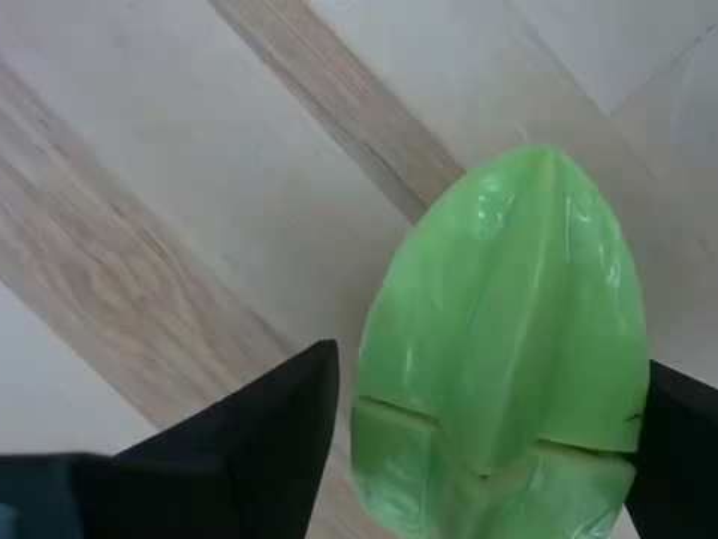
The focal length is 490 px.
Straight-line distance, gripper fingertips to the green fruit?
Straight-line range from the fingertips to the green fruit: 1.4 inches.
